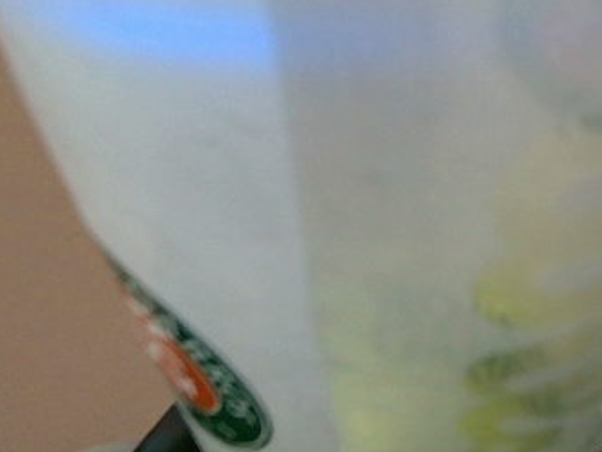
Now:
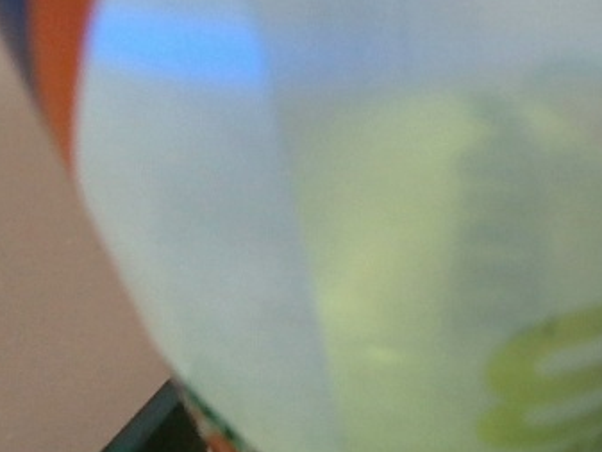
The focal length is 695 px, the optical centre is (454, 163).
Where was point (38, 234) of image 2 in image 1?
out of view
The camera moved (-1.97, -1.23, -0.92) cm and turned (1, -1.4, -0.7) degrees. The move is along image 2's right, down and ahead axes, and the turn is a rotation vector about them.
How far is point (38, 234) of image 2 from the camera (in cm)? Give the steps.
Same point in image 1: out of view, so can't triangulate
Depth by eye ≈ 24.5 cm
